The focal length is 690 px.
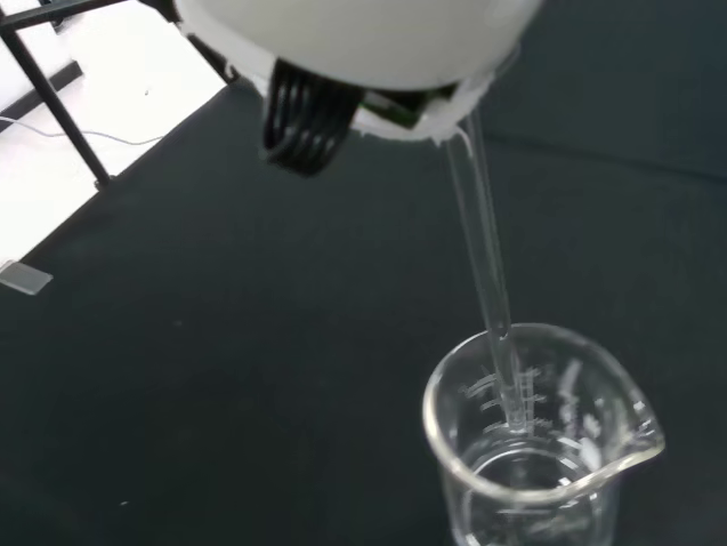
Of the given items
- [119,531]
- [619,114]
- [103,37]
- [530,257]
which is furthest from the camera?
[103,37]

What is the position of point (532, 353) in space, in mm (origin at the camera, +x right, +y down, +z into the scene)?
(62, 30, 257)

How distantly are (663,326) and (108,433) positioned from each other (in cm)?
29.1

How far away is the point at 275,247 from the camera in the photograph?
1.475ft

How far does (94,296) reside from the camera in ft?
1.47

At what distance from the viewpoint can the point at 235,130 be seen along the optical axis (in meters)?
0.56

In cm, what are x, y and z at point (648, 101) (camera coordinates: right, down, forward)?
(19.8, -12.0, 48.8)

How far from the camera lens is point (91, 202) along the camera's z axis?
20.52 inches

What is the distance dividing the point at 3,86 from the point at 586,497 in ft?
7.54

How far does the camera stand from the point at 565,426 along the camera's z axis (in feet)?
0.91

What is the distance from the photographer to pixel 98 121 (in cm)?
205.7

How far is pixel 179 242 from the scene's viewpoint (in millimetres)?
470

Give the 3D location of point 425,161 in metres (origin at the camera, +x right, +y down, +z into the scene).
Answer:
(0.043, -0.078, 0.485)

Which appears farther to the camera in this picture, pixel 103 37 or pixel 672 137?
pixel 103 37

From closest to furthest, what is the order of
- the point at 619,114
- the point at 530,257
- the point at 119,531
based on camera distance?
the point at 119,531
the point at 530,257
the point at 619,114

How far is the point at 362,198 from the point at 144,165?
0.19 meters

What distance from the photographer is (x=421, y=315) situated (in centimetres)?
38.7

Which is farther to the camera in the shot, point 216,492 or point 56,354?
point 56,354

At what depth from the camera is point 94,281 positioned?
1.503ft

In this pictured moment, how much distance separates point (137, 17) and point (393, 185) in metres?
2.36

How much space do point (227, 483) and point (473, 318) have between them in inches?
6.02

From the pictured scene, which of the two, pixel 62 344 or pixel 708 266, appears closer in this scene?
pixel 708 266

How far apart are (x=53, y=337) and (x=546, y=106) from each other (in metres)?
0.37
